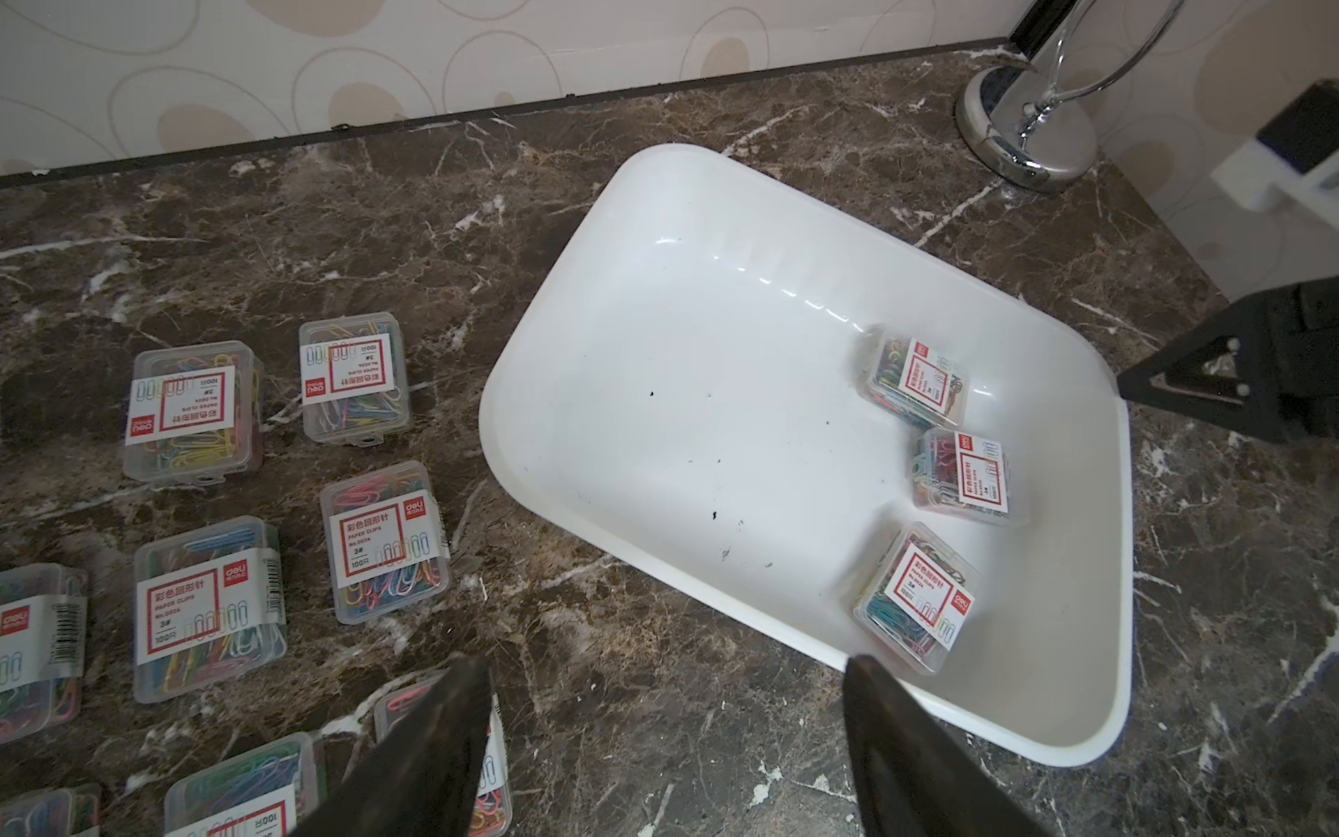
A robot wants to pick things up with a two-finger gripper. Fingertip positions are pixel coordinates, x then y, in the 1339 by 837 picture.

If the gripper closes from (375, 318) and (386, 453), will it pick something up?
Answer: Yes

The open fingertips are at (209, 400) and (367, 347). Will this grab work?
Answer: No

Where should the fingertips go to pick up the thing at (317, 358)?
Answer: [[298, 395], [430, 375]]

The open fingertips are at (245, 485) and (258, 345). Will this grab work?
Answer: Yes

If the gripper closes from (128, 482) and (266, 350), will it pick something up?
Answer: Yes

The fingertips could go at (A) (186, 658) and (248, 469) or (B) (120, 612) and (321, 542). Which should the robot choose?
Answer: B

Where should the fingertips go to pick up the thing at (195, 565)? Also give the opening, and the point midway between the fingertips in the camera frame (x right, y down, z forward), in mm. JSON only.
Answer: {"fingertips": [[195, 709], [252, 509]], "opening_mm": 89, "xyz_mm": [-223, 88, 238]}

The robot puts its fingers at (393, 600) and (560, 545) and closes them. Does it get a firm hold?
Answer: No

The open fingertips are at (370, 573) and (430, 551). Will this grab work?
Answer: No

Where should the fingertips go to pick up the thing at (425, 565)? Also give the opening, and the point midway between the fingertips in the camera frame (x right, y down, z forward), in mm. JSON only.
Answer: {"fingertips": [[321, 566], [467, 518]], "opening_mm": 75, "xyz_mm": [-148, 65, 261]}

